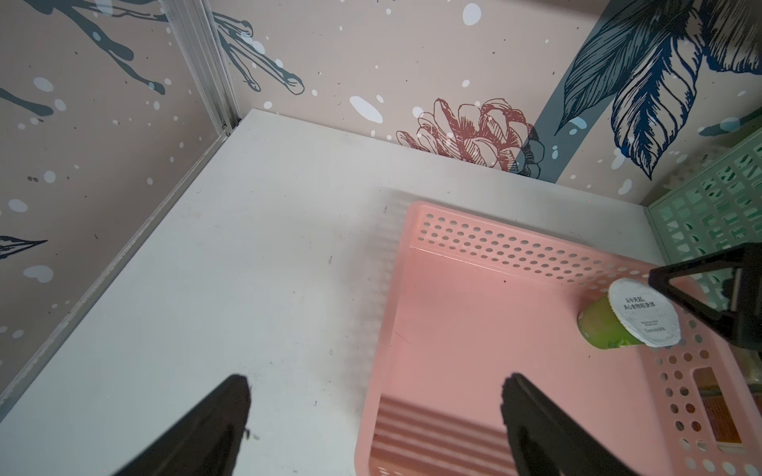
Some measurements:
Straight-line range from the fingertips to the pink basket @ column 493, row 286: 31 centimetres.
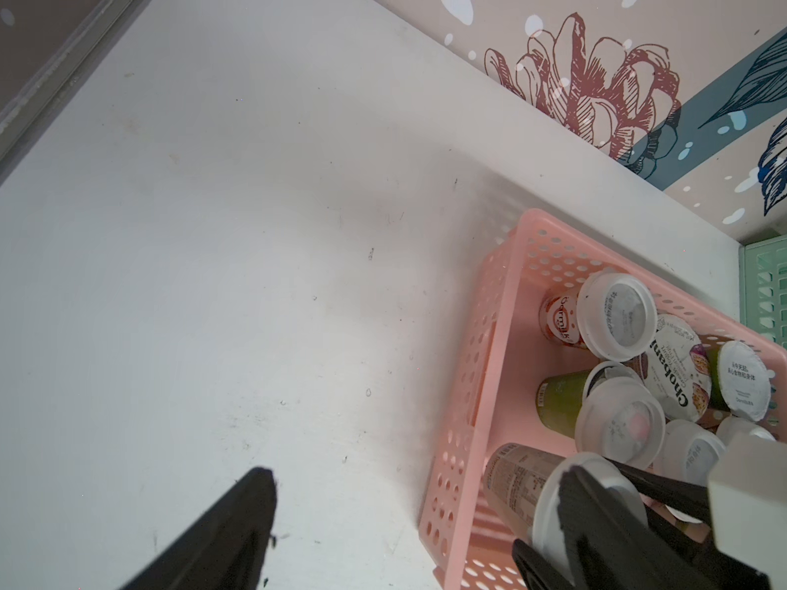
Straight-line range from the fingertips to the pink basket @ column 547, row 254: 25 centimetres.
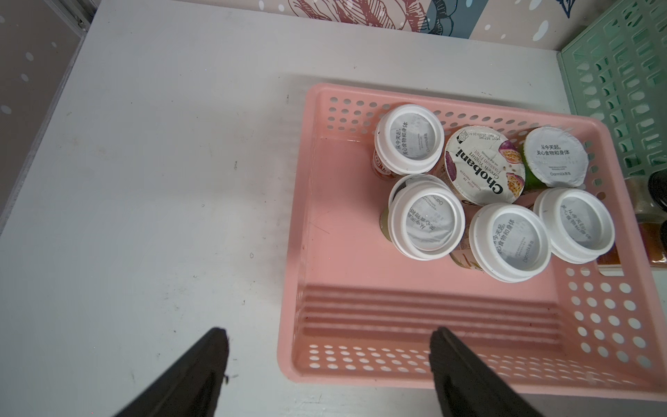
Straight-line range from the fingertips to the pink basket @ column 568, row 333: 34 centimetres.
